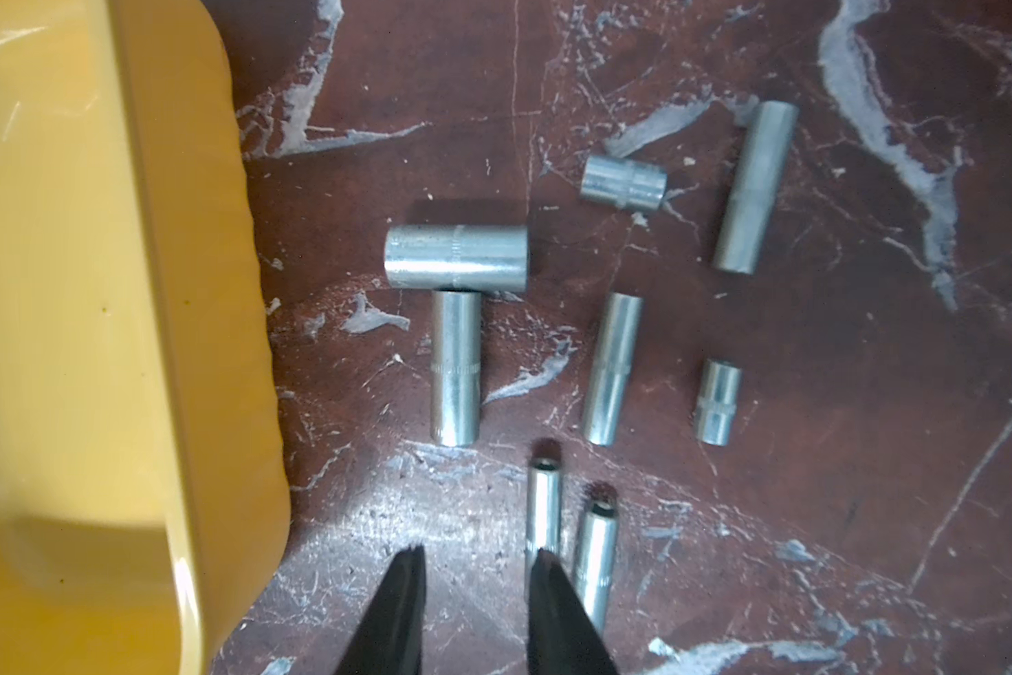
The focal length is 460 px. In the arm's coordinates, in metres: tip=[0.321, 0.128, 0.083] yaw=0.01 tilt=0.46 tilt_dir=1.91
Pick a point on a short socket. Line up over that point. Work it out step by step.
Short socket: pixel (718, 397)
Spot straight below the gripper: (506, 453)
Gap right in the image ≈ 0.067 m
Gap up in the image ≈ 0.024 m
Image right, in the arm's axes = (cos(yaw), sin(yaw)) = (cos(0.01), sin(0.01)) = (1.000, 0.010)
Image up, in the arm's axes = (-sin(yaw), cos(yaw)) = (-0.010, 1.000)
Move = gap right × image right + gap up × image up = 0.067 × (1.000, 0.010) + 0.024 × (-0.010, 1.000) = (0.067, 0.025) m
Target = tip + move = (0.321, 0.128) + (0.067, 0.025) = (0.388, 0.153) m
Distance to move = √(0.067² + 0.025²) = 0.072 m
Already lined up (within 0.02 m)? 0.072 ≥ 0.02, so no
